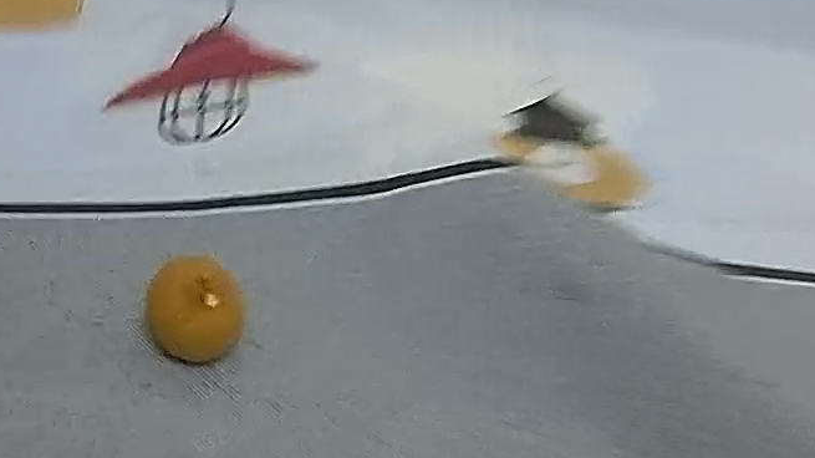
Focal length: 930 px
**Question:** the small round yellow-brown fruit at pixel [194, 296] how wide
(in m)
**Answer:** Somewhere near 0.026 metres.

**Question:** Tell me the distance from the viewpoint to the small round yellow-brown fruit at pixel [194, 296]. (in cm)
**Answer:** Estimated at 24.2 centimetres.

